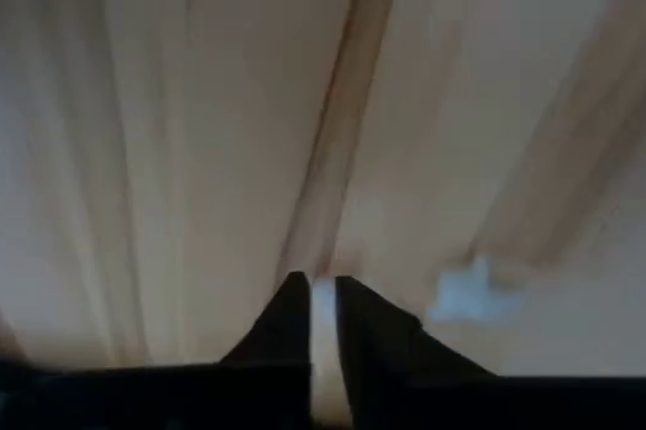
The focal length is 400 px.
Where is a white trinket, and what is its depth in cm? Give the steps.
Position in the image: (466, 292)
Opposite edges: (438, 288), (508, 290)
Apparent span = sqrt((508 - 438)^2 + (290 - 288)^2) = 70 px
True span ≈ 2.2 cm
Distance from the camera = focal length * true span / apparent span = 400 * 2.2 / 70 = 12.6 cm
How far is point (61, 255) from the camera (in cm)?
13.9
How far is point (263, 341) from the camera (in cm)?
6.7
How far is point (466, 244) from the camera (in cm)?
11.7
